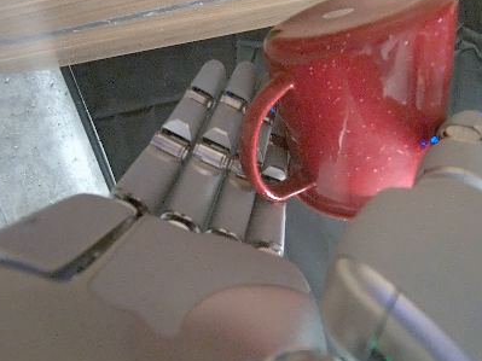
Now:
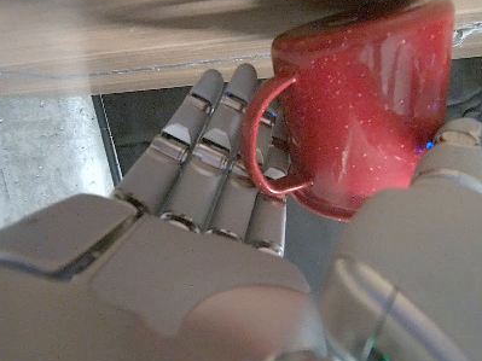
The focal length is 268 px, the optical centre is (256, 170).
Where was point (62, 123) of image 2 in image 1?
[32, 100]
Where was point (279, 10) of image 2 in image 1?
out of view
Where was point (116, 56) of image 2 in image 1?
[59, 3]
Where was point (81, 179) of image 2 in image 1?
[62, 157]
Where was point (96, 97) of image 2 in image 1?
[65, 68]
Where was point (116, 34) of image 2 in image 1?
out of view
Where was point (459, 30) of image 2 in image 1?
out of view
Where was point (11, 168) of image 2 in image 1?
out of view
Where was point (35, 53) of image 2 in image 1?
out of view
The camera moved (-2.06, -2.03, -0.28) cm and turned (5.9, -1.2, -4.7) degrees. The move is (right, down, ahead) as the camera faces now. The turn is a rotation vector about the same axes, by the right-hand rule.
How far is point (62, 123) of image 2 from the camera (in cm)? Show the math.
Same point in image 1: (32, 100)
Lens distortion: small, but non-square pixels can throw off triangulation
Depth ≈ 59.1 cm
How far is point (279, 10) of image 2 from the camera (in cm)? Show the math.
Same point in image 1: out of view, so can't triangulate
Depth ≈ 14.7 cm
